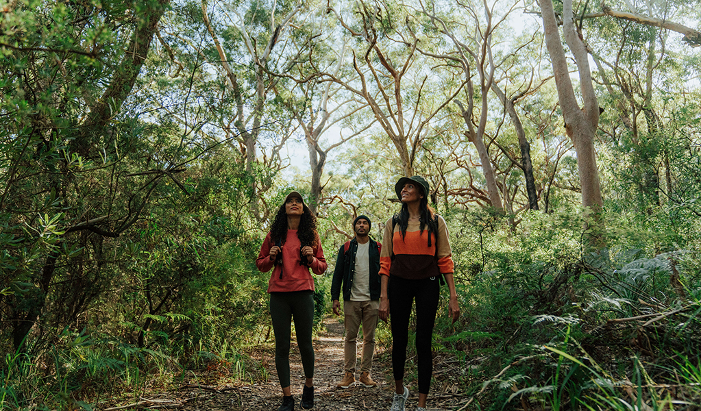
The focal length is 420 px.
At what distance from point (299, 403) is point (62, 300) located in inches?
92.9

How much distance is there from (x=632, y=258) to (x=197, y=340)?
456cm

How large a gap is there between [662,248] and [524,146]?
10524 mm

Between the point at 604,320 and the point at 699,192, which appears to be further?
the point at 699,192

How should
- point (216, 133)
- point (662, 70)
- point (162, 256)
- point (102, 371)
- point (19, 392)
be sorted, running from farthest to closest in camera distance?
point (662, 70)
point (216, 133)
point (162, 256)
point (102, 371)
point (19, 392)

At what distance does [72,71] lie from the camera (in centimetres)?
273

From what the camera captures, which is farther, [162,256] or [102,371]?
[162,256]

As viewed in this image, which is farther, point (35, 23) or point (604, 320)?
point (604, 320)

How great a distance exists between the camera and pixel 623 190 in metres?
9.44

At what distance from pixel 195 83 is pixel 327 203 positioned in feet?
59.9

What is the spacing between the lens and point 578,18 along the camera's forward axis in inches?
546

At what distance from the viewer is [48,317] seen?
3672 millimetres

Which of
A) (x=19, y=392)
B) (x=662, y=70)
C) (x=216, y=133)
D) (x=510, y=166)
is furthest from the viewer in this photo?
(x=510, y=166)

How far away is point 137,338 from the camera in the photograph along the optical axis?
445cm

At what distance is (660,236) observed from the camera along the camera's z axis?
13.3 ft

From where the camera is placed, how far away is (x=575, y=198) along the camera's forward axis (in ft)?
76.9

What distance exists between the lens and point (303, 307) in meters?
3.69

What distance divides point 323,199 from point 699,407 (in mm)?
21497

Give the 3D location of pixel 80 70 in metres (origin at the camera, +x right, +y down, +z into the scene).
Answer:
(-1.78, -0.89, 2.78)

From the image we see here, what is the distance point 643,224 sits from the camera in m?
5.87

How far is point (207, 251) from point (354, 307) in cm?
181

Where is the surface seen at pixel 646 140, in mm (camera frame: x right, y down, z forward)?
(6152, -1360, 8758)

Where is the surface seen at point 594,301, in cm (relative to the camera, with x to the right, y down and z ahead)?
(171, 67, 296)
